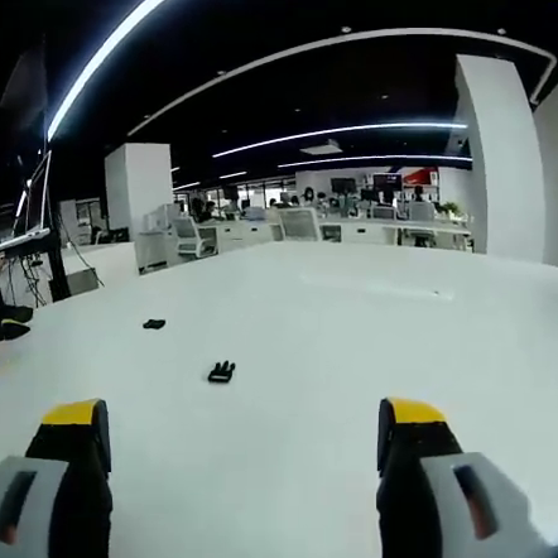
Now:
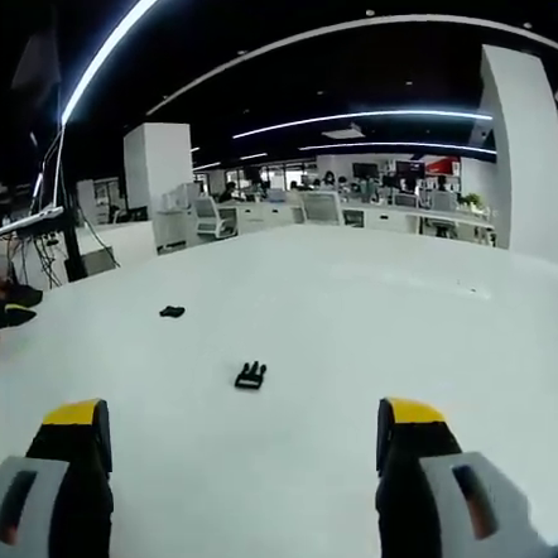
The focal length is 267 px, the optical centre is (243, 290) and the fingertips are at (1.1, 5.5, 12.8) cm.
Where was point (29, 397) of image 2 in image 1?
[25, 402]
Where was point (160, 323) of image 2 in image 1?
[145, 335]
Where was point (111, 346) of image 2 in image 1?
[101, 355]
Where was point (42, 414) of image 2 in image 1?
[40, 415]
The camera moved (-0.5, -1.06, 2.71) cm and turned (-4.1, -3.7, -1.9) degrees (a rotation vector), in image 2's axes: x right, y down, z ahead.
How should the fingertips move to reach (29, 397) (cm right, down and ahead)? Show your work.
In image 1: (25, 402)
Lens distortion: significant, but it mostly cancels in the depth
Without the rotation = (25, 402) rotated by (4.1, 3.7, 1.9) degrees = (54, 369)
Disparity in y = 369 − 397 = -28 px
Pixels from centre = 369 − 290 = 79 px
Depth = (focal length × move down − pixels from centre × move ahead) ÷ disparity = (267 × (-1.06) − 79 × 2.71) ÷ (-28) = (-283.02 − 214.09) ÷ (-28) = -497.11 ÷ (-28) = 17.8 cm
Right of the camera ≈ -20.5 cm
Down from the camera ≈ 10.2 cm
From the fingertips = (right, down, depth) − fingertips = (-20.5, 10.2, 17.8) − (1.1, 5.5, 12.8) = (-21.6, 4.7, 5.0) cm
Between the fingers? no
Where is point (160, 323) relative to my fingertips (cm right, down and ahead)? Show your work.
In image 1: (145, 335)
Lens distortion: too large to triangulate
Estimated depth ≈ 34.8 cm
Right of the camera ≈ -11.2 cm
Down from the camera ≈ 4.5 cm
From the fingertips = (right, down, depth) − fingertips = (-11.2, 4.5, 34.8) − (1.1, 5.5, 12.8) = (-12.3, -1.0, 22.0) cm
Between the fingers? no
